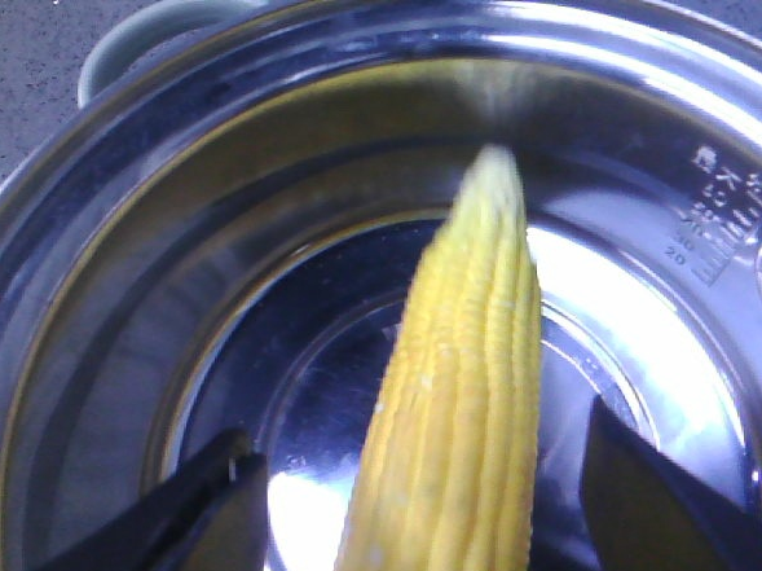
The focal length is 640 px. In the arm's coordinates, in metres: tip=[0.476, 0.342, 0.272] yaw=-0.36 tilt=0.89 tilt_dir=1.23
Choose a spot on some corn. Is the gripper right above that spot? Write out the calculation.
Corn: at (435, 534)
Where the gripper would land: (425, 489)
Gap right in the image ≈ 0.002 m
Gap up in the image ≈ -0.009 m
Image right, in the arm's axes = (cos(yaw), sin(yaw)) = (cos(-0.36), sin(-0.36)) = (0.936, -0.352)
Image up, in the arm's axes = (-sin(yaw), cos(yaw)) = (0.352, 0.936)
Move = gap right × image right + gap up × image up = 0.002 × (0.936, -0.352) + (-0.009) × (0.352, 0.936) = (-0.001, -0.009) m
Goal = tip + move = (0.476, 0.342) + (-0.001, -0.009) = (0.475, 0.333) m
Distance to move = √((-0.001)² + (-0.009)²) = 0.009 m
Lined up (within 0.02 m)? 0.009 < 0.02, so yes
